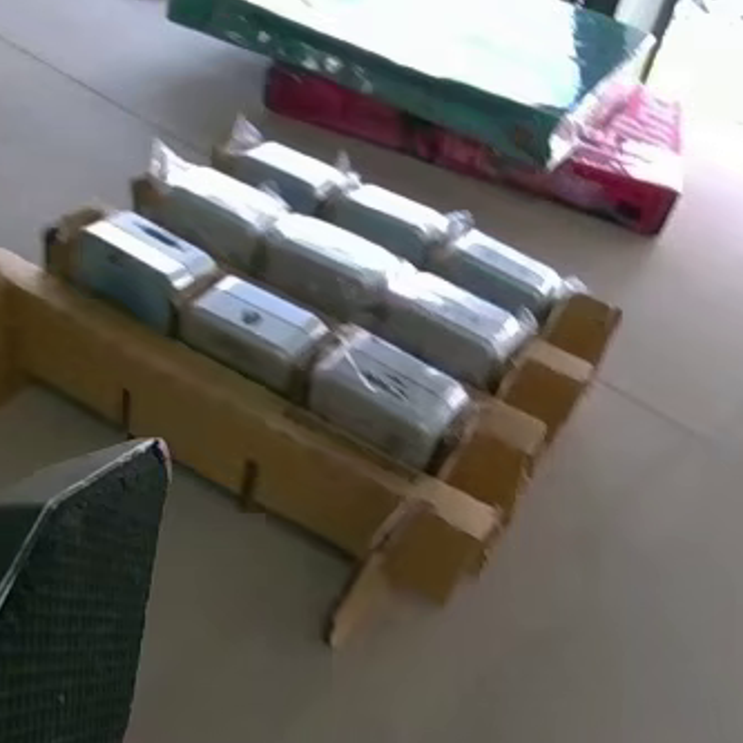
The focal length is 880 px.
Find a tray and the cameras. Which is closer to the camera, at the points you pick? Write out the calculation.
Tray: pixel (197, 416), depth ~ 26.2 cm
Cameras: pixel (333, 275), depth ~ 29.1 cm
Compare the depths: 26.2 < 29.1
Closer: tray
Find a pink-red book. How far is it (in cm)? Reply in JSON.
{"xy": [641, 166], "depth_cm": 47.1}
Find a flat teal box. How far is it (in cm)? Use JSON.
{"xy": [409, 18], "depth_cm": 48.4}
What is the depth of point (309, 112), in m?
0.479
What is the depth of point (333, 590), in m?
0.263
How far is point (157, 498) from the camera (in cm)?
9.9
